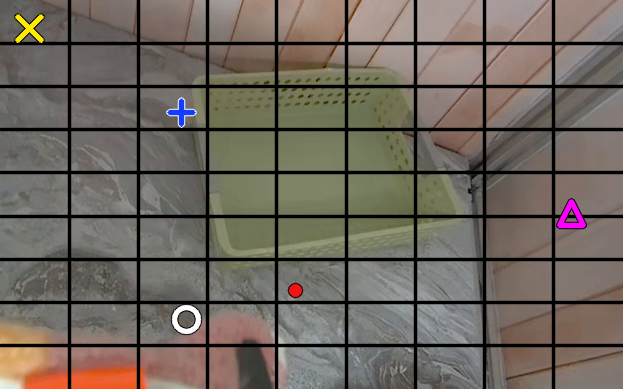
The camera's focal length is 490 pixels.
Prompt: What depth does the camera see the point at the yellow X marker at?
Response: 59.3 centimeters.

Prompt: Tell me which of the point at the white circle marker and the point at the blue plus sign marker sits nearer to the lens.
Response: The point at the white circle marker.

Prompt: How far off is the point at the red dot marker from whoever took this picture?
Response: 59.0 centimeters.

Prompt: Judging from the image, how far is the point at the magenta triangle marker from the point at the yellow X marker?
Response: 72.5 centimeters.

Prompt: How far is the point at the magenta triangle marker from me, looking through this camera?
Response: 65.4 centimeters.

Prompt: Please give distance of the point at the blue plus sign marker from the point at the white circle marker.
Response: 24.6 centimeters.

